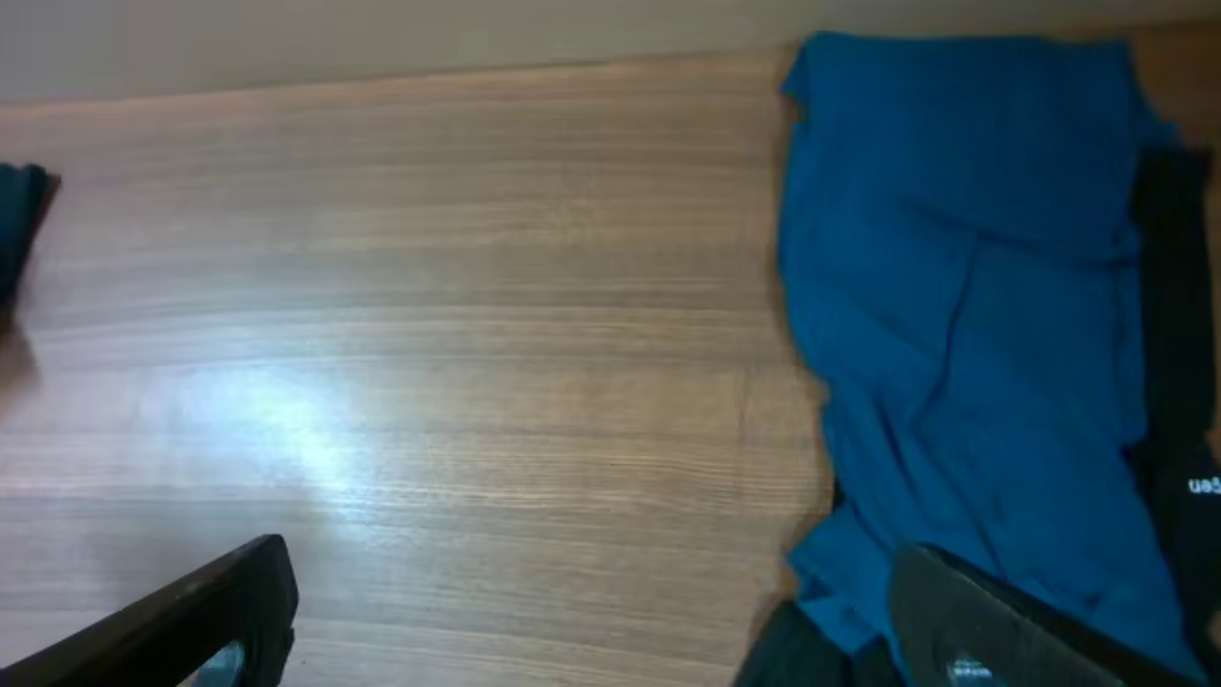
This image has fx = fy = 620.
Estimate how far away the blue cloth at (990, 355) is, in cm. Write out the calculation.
True size ≈ 21.3 cm
Endpoints: (807, 363), (1139, 350)
Apparent size = √((1139 − 807)² + (363 − 350)²) = 332 px
Distance from the camera = focal length × true size / apparent size = 620 × 21.3 / 332 = 39.8 cm
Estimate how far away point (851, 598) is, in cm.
36.6
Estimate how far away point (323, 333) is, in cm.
49.6
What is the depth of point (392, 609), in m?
0.423
